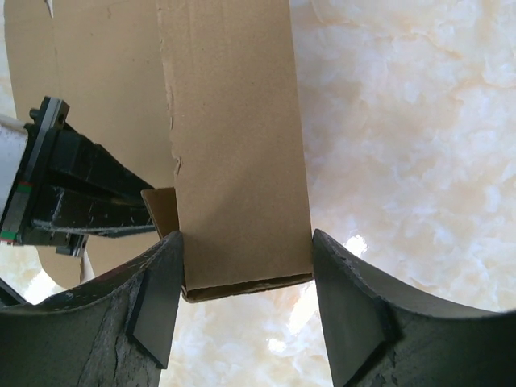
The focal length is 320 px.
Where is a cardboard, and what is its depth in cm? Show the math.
Pixel: (228, 48)
Edges: (172, 150), (301, 138)
Size in pixels = sqrt((301 - 172)^2 + (150 - 138)^2) = 130 px
Real size ≈ 5.9 cm
Distance from the camera = focal length * real size / size in pixels = 320 * 5.9 / 130 = 14.5 cm
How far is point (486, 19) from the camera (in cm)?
29.3
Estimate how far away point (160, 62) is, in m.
0.335
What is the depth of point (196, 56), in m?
0.143
